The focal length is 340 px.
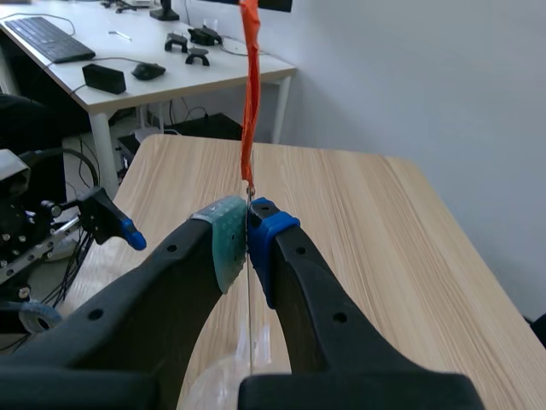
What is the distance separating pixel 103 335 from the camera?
5.8 cm

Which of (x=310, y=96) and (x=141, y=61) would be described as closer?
(x=141, y=61)

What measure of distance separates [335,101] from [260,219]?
3.650 feet

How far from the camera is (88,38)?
3.890 ft

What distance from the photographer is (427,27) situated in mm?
840

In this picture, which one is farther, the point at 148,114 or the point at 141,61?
the point at 148,114

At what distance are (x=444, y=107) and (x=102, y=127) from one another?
2.923ft

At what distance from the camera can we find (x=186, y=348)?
0.09 metres

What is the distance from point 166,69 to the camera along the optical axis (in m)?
1.03

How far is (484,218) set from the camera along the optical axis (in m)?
0.90

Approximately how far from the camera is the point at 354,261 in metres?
0.51

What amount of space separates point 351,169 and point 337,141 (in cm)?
50.6

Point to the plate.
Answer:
[249, 290]

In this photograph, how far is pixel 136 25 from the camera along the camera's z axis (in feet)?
4.59

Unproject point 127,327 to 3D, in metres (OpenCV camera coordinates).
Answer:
(-0.029, 0.024, 0.063)

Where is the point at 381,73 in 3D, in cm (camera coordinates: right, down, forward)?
(30.4, -38.3, 97.6)

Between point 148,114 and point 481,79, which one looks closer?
point 481,79

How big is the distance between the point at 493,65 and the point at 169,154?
75.6 cm
